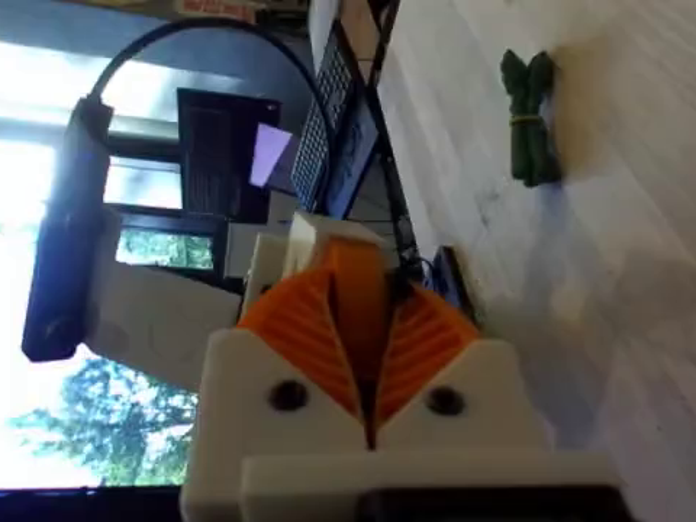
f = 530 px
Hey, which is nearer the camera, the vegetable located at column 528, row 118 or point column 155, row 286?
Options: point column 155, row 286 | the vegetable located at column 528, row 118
point column 155, row 286
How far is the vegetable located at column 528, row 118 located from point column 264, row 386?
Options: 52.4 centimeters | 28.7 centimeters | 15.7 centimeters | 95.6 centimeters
28.7 centimeters
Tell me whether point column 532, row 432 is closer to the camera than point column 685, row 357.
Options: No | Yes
Yes
